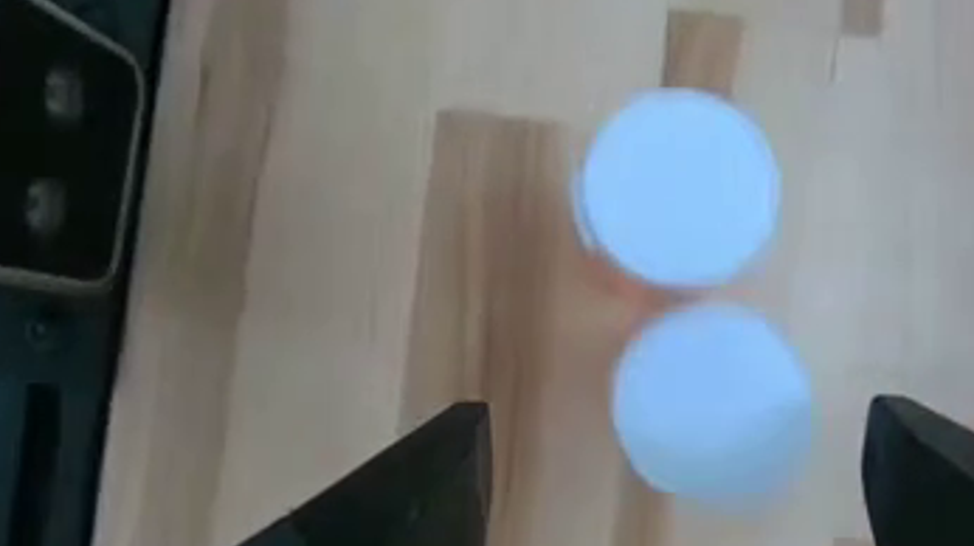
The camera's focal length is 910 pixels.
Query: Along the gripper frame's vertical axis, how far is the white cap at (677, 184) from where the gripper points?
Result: Up: 2.6cm
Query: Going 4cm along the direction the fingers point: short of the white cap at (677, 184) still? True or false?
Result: False
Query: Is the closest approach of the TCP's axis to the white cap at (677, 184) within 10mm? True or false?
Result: False
